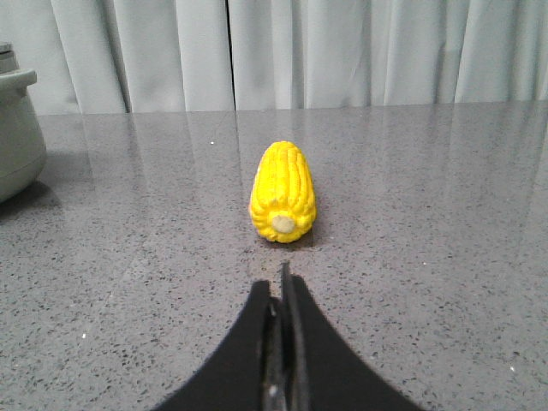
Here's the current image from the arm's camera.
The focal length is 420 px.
Because of the pot near [17, 128], which side of the frame is the risky lane, left or right?
Answer:
left
For someone behind the camera facing the same way, is the pot near [17, 128] on their right-hand side?
Answer:
no
